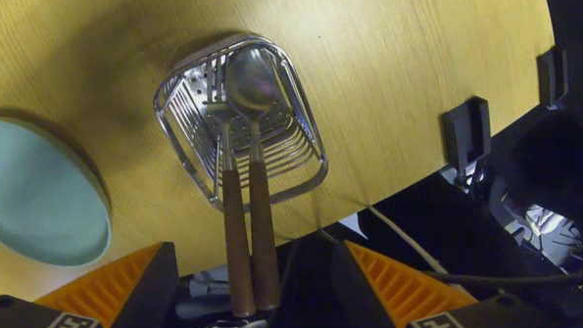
line length the spot at [148, 147] to the pale blue plate @ [30, 193]: 15 cm
distance from camera to the pale blue plate @ [30, 193]: 25 cm
the spot at [125, 63] z-depth: 22 cm
depth to the spot at [323, 69]: 26 cm
depth at the spot at [183, 42]: 22 cm
